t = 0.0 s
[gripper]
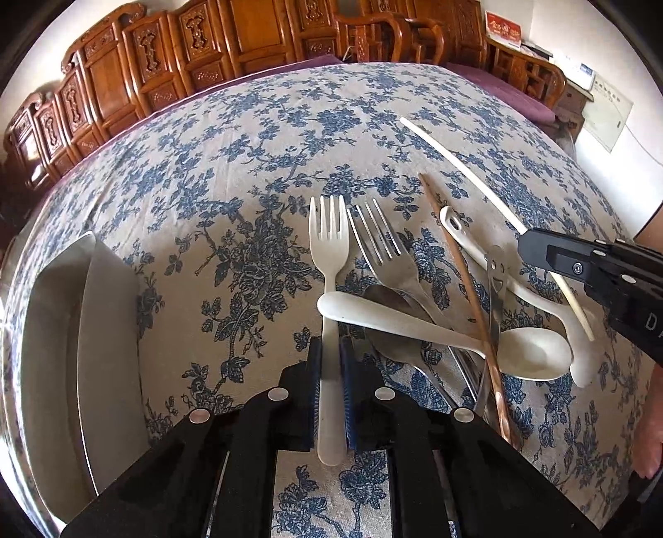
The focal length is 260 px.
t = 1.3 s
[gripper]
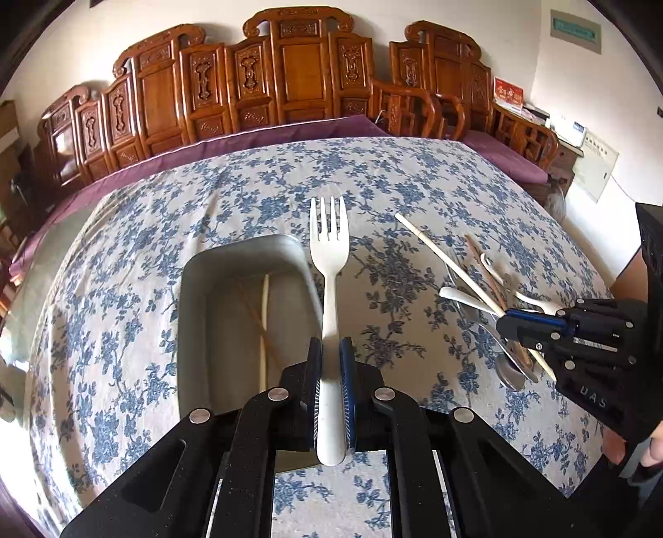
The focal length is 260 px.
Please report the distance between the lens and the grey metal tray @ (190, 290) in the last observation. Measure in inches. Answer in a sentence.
The depth of the grey metal tray @ (190, 290) in the last observation is 8.9 inches.
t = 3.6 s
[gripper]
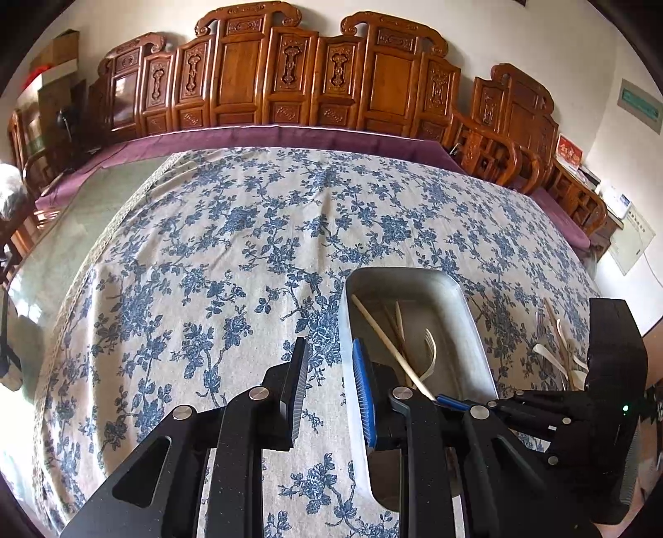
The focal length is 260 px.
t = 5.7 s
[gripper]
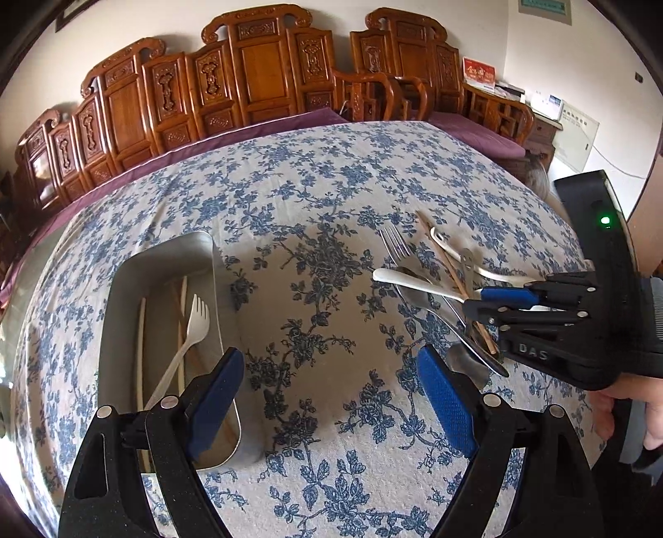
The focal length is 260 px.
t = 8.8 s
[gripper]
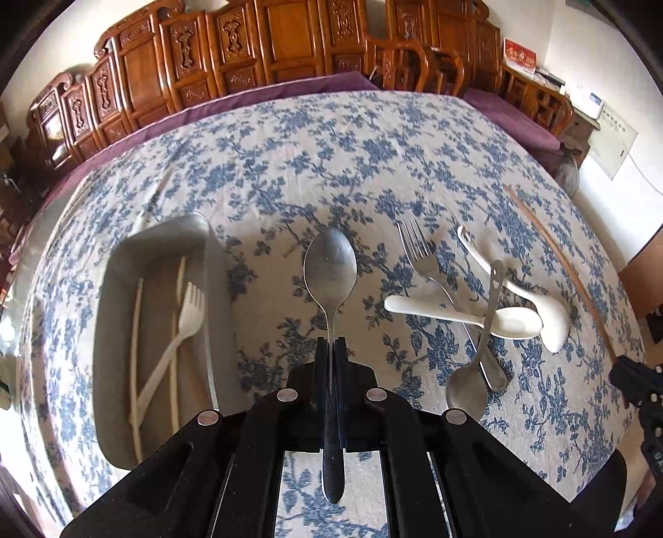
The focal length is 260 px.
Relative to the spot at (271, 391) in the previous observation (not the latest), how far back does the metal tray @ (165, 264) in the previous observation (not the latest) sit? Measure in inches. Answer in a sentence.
Along the optical axis, the metal tray @ (165, 264) in the previous observation (not the latest) is offset behind the spot at (271, 391) in the previous observation (not the latest) by 2.0 inches.
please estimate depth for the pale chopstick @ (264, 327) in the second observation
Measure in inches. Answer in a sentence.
Looking through the camera, the pale chopstick @ (264, 327) in the second observation is about 9.6 inches away.
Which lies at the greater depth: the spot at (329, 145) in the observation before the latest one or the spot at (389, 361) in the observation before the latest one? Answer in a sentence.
Of the spot at (329, 145) in the observation before the latest one and the spot at (389, 361) in the observation before the latest one, the more remote from the camera is the spot at (329, 145) in the observation before the latest one.
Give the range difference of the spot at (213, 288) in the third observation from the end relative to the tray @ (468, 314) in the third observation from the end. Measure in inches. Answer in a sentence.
Relative to the camera, the spot at (213, 288) in the third observation from the end is deeper than the tray @ (468, 314) in the third observation from the end by 1.9 inches.
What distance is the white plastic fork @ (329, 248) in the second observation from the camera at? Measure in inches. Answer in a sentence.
Relative to the camera, the white plastic fork @ (329, 248) in the second observation sits at a depth of 6.4 inches.
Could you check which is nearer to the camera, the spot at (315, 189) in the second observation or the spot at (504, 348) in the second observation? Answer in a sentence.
Comparing the spot at (315, 189) in the second observation with the spot at (504, 348) in the second observation, the nearer to the camera is the spot at (504, 348) in the second observation.
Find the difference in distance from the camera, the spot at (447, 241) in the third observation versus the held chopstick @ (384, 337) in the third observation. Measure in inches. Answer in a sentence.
Taking the held chopstick @ (384, 337) in the third observation as the reference, the spot at (447, 241) in the third observation is farther away by 5.2 inches.
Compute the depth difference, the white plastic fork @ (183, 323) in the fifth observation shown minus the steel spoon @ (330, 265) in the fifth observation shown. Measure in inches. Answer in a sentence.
Along the optical axis, the white plastic fork @ (183, 323) in the fifth observation shown is offset behind the steel spoon @ (330, 265) in the fifth observation shown by 1.5 inches.
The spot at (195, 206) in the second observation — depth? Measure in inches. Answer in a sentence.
The distance between the lens and the spot at (195, 206) in the second observation is 15.2 inches.
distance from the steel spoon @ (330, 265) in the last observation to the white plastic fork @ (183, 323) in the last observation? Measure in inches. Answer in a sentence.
The steel spoon @ (330, 265) in the last observation and the white plastic fork @ (183, 323) in the last observation are 5.3 inches apart.
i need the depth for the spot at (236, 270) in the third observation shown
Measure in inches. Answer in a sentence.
The spot at (236, 270) in the third observation shown is at a depth of 11.2 inches.
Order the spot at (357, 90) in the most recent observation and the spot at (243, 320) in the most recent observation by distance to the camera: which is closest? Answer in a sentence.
Of the spot at (357, 90) in the most recent observation and the spot at (243, 320) in the most recent observation, the one in front from the camera's view is the spot at (243, 320) in the most recent observation.
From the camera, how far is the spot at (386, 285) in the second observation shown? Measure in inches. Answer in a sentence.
The camera's distance to the spot at (386, 285) in the second observation shown comes out to 11.0 inches.
